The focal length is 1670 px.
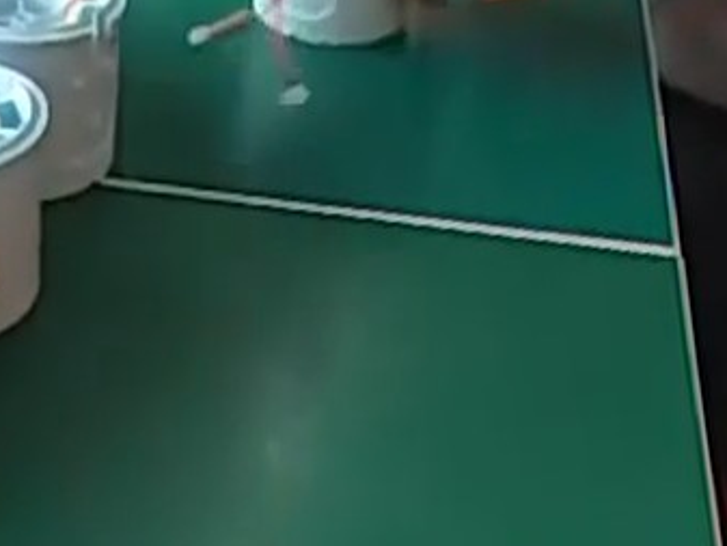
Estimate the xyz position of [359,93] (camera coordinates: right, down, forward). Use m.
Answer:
(-0.001, -0.057, 0.532)

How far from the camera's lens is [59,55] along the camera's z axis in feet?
1.410

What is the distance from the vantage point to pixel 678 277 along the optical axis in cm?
45.9

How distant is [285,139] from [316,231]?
78 mm

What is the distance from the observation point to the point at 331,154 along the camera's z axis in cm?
53.3

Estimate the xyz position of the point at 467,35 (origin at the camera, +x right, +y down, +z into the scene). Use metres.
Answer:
(0.032, -0.074, 0.520)

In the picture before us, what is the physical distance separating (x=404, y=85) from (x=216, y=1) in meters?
0.331

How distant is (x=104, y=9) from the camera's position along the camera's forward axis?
437mm

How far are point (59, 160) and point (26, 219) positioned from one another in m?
0.043

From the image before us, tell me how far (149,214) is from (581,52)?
0.149 m

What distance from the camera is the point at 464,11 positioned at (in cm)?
51.7

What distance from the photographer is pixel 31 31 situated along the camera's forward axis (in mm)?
433

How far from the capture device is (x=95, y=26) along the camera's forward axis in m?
0.434

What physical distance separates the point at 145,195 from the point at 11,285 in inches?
2.95

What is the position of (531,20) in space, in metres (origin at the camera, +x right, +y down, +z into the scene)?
(0.052, -0.078, 0.517)

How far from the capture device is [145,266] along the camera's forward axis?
0.461m

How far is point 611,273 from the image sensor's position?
0.463m
